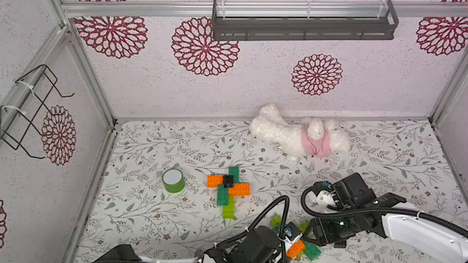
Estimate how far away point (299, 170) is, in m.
1.10
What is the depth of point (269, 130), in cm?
106.3
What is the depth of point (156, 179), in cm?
107.9
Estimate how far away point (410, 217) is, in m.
0.59
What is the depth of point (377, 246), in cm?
93.5
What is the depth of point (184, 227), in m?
0.97
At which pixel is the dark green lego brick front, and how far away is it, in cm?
(222, 190), 100.9 cm
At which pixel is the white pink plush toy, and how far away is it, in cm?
(315, 137), 101.7 cm
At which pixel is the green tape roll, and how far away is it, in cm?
(174, 181), 100.4 cm
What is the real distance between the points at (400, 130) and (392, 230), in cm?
69.2
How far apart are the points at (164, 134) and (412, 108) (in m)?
0.90
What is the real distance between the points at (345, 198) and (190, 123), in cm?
68.8
